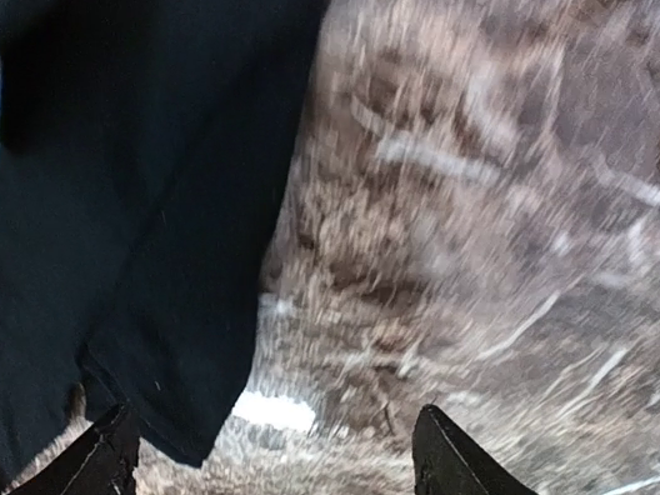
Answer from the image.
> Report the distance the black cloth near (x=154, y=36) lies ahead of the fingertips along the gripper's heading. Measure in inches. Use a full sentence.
Projected onto the approach axis, the distance from the fingertips to the black cloth near (x=154, y=36) comes to 3.8 inches.
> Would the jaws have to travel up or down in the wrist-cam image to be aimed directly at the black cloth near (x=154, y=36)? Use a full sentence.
From the wrist cam's viewpoint, getting the tool on the black cloth near (x=154, y=36) means going up.
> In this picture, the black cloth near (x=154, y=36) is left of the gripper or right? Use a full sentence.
With the gripper as reference, the black cloth near (x=154, y=36) sits to the left.
